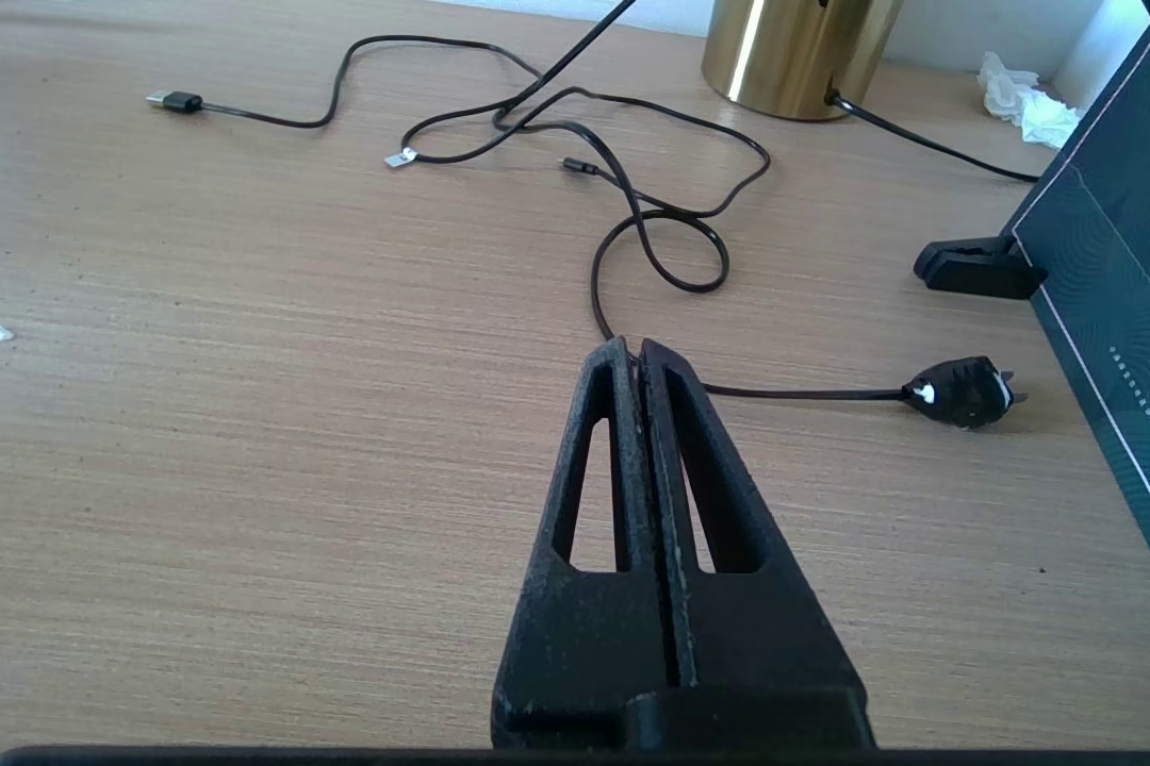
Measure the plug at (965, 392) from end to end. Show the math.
Physical size ≈ 4.1 cm
Edge pixels: (915, 408), (1009, 379)
Apparent size = sqrt((1009 - 915)^2 + (408 - 379)^2) = 98 px
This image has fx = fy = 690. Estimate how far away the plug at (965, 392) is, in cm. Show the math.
Distance from the camera = focal length * physical size / apparent size = 690 * 4.1 / 98 = 28.9 cm
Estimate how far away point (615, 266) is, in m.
0.359
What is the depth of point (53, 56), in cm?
43.8
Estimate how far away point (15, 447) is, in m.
0.261
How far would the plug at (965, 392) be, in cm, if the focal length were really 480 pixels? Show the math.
Distance from the camera = focal length * physical size / apparent size = 480 * 4.1 / 98 = 20.1 cm
